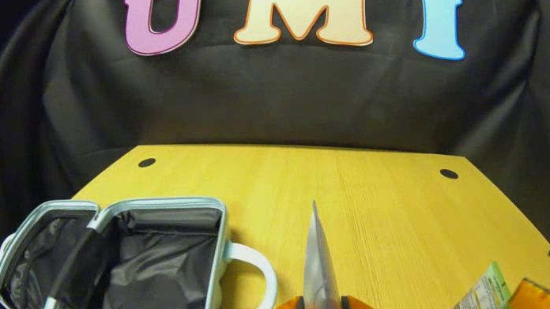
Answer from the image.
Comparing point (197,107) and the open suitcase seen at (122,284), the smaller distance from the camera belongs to the open suitcase seen at (122,284).
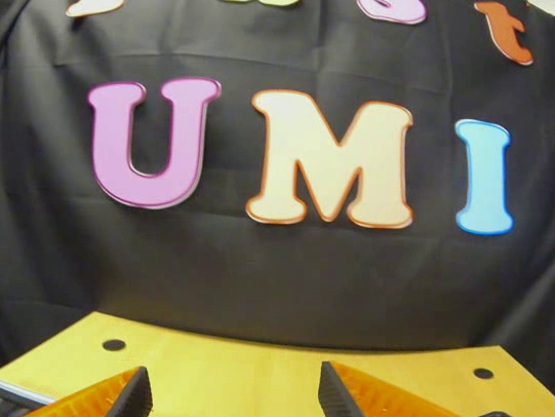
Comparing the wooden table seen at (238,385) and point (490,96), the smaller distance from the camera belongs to the wooden table seen at (238,385).
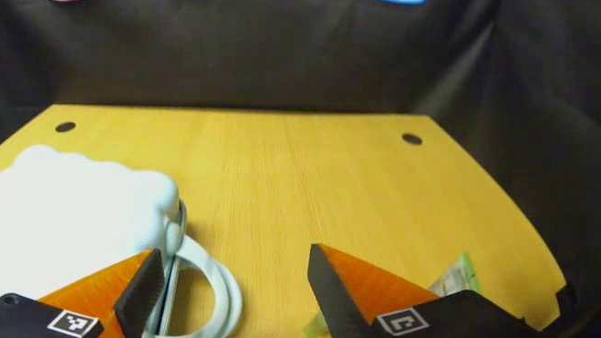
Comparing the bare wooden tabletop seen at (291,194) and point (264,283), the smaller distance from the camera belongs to point (264,283).
